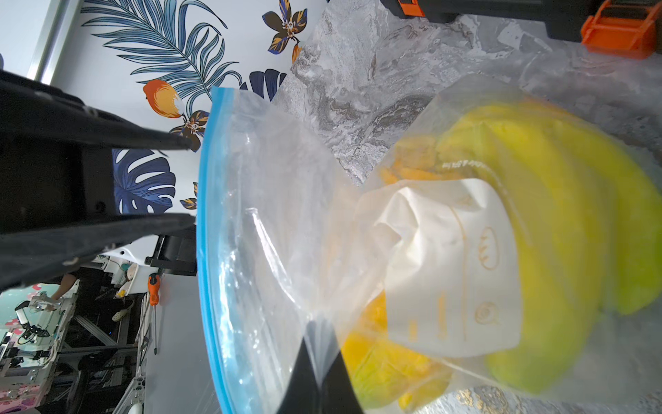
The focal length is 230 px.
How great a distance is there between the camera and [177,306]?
0.634 metres

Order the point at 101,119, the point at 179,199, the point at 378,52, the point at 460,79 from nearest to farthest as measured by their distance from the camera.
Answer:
the point at 101,119, the point at 460,79, the point at 378,52, the point at 179,199

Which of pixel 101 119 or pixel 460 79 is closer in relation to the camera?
pixel 101 119

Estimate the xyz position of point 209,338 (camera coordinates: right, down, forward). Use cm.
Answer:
(-6.2, 7.0, 12.8)

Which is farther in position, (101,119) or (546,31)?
(546,31)

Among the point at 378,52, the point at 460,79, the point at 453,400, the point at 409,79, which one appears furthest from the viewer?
the point at 378,52

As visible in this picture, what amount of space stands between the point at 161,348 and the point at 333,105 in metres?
0.734

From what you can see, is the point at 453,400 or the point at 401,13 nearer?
the point at 453,400

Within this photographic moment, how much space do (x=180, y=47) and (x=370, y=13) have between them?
42.9 centimetres

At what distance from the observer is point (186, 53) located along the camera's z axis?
21.38 inches

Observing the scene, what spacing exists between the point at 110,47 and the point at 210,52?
0.194 metres

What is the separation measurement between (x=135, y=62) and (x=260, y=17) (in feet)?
0.991

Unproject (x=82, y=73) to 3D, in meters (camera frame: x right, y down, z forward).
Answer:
(-0.498, -0.250, 0.481)

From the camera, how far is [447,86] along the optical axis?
28.6cm

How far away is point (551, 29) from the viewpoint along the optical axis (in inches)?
8.35

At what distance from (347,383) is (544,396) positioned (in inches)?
7.52

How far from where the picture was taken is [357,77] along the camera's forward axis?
41.0 centimetres

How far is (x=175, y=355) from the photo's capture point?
21.99 inches

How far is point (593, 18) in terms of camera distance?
17.6cm

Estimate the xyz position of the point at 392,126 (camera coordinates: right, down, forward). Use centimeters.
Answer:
(10.0, -10.0, 32.6)

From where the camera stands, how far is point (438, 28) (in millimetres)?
323

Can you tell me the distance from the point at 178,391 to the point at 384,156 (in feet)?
2.049

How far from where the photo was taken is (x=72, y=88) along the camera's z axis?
0.484m
